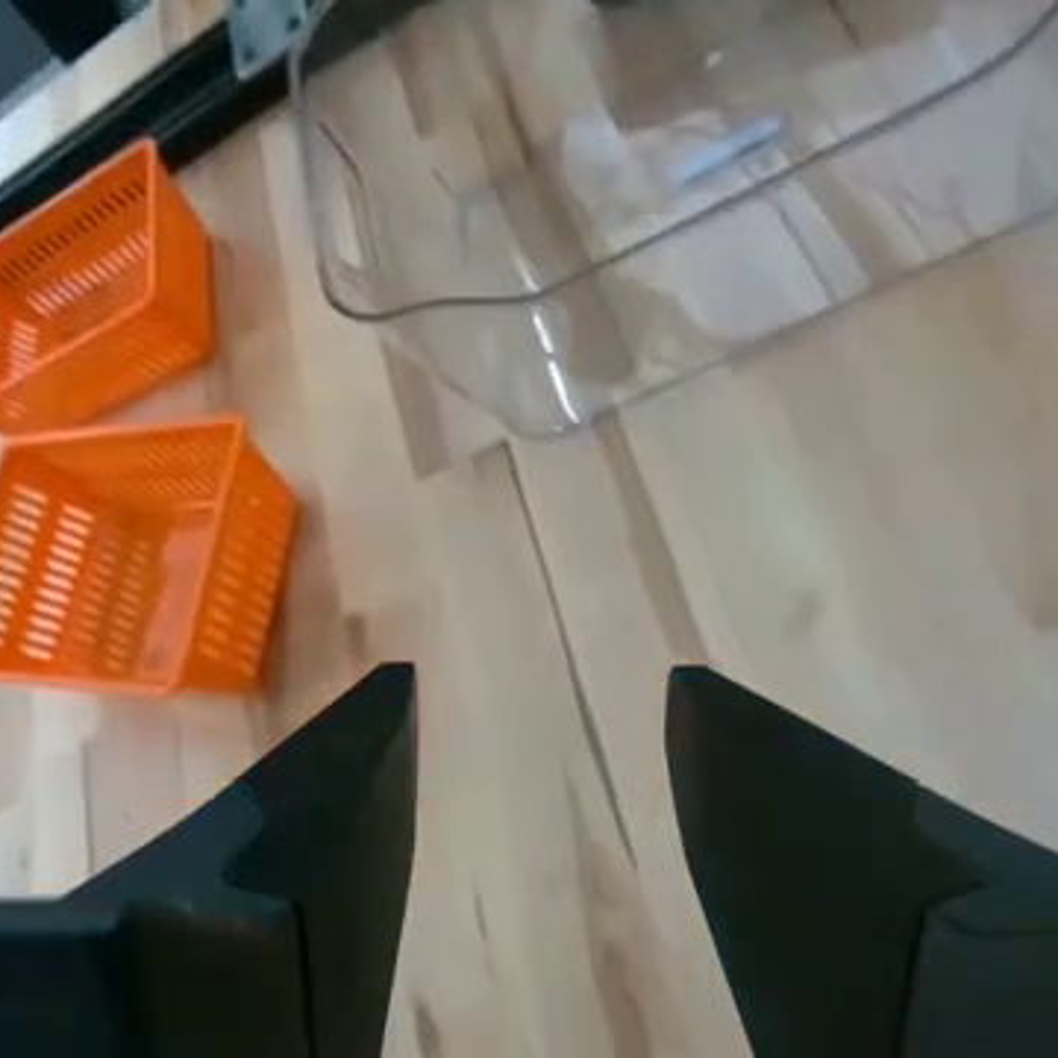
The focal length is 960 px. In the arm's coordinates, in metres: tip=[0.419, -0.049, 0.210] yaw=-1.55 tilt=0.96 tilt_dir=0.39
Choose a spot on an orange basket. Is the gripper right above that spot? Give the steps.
Orange basket: at (127, 559)
Going straight down, the gripper lands at: (835, 923)
Offset right in the picture ≈ -0.287 m
Offset up in the picture ≈ 0.180 m
Picture right, in the arm's axes = (cos(yaw), sin(yaw)) = (cos(-1.55), sin(-1.55)) = (0.021, -1.000)
Picture up, in the arm's axes = (-sin(yaw), cos(yaw)) = (1.000, 0.021)
Move = offset right × picture right + offset up × picture up = -0.287 × (0.021, -1.000) + 0.180 × (1.000, 0.021) = (0.174, 0.291) m
Goal = tip + move = (0.419, -0.049) + (0.174, 0.291) = (0.593, 0.242) m
Length of the move = √(0.174² + 0.291²) = 0.339 m
Lined up (within 0.02 m)? 0.339 ≥ 0.02, so no
